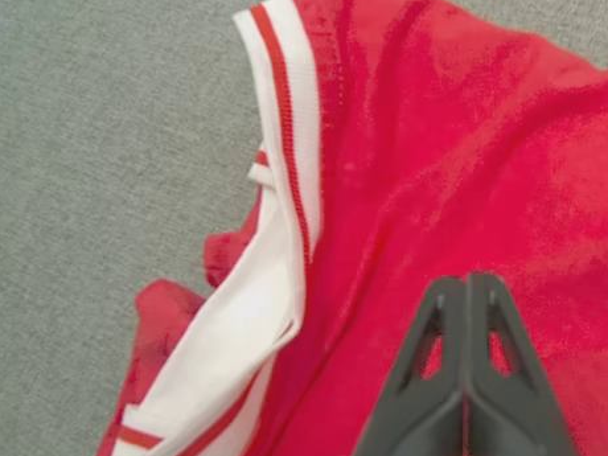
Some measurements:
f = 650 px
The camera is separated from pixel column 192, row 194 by 21.7 centimetres.
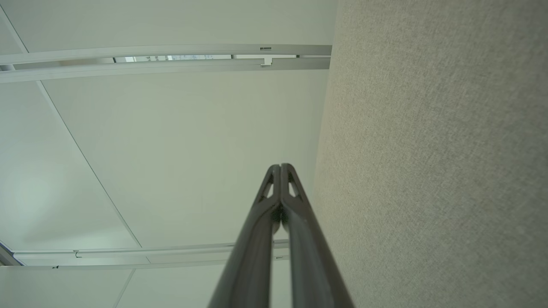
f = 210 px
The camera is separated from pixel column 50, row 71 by 65.5 centimetres.
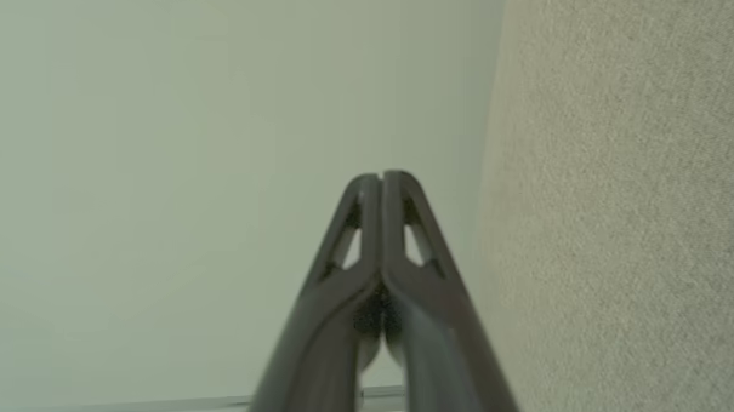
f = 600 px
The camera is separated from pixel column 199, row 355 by 116.2 centimetres.
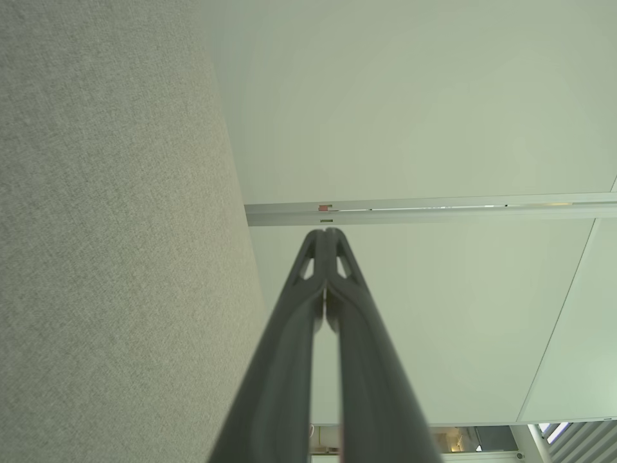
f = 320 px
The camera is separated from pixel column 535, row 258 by 83.9 centimetres.
